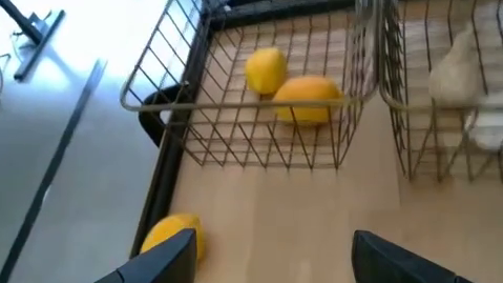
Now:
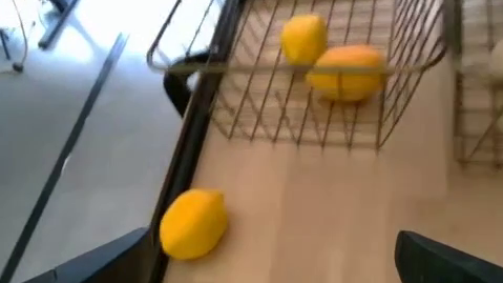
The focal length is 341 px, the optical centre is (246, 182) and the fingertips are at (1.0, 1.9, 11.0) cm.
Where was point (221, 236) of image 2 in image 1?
[199, 256]
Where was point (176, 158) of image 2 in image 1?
[154, 186]
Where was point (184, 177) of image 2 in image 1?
[162, 204]
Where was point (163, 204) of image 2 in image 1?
[143, 231]
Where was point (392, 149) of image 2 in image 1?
[348, 167]
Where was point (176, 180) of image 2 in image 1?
[155, 207]
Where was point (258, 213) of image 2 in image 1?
[232, 232]
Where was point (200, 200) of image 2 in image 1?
[178, 224]
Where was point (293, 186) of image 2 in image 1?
[262, 206]
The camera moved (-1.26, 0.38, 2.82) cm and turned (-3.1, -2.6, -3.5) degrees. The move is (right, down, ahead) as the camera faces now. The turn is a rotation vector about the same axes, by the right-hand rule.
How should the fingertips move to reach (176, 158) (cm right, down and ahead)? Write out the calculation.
In image 1: (154, 186)
Lens distortion: small
Without the rotation = (154, 186) rotated by (3.1, 2.6, 3.5) degrees = (171, 163)
Shift in x = 171 - 176 = -5 px, too small to triangulate
Depth ≈ 35.4 cm
Right of the camera = (x - centre x) · depth / focal length = (176 - 246) · 35.4 / 341 = -7.3 cm
Down from the camera = (y - centre y) · depth / focal length = (158 - 182) · 35.4 / 341 = -2.5 cm
From the fingertips = (right, down, depth) - fingertips = (-7.3, -2.5, 35.4) - (1.0, 1.9, 11.0) = (-8.3, -4.4, 24.4) cm
If I closed now, would that point be between the fingertips? no
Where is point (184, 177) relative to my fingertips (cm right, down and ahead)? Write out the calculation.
In image 1: (162, 204)
Lens distortion: small
Without the rotation = (162, 204) rotated by (3.1, 2.6, 3.5) degrees = (178, 181)
Shift in x = 178 - 184 = -6 px, too small to triangulate
Depth ≈ 34.7 cm
Right of the camera = (x - centre x) · depth / focal length = (184 - 246) · 34.7 / 341 = -6.3 cm
Down from the camera = (y - centre y) · depth / focal length = (177 - 182) · 34.7 / 341 = -0.5 cm
From the fingertips = (right, down, depth) - fingertips = (-6.3, -0.5, 34.7) - (1.0, 1.9, 11.0) = (-7.3, -2.4, 23.7) cm
If I closed now, would that point be between the fingertips? no
